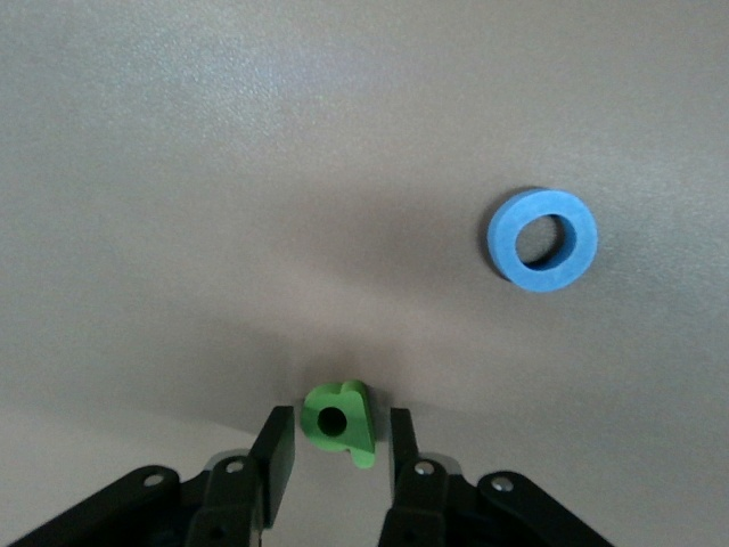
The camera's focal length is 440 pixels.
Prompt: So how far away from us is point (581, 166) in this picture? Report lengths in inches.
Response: 5.5 in.

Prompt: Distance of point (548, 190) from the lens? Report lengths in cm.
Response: 13.5 cm.

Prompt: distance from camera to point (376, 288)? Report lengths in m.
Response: 0.151 m.

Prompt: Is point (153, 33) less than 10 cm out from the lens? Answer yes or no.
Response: No.

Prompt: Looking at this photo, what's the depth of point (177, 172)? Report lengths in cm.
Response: 14.3 cm.

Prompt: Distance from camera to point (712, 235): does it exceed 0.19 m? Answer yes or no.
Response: No.

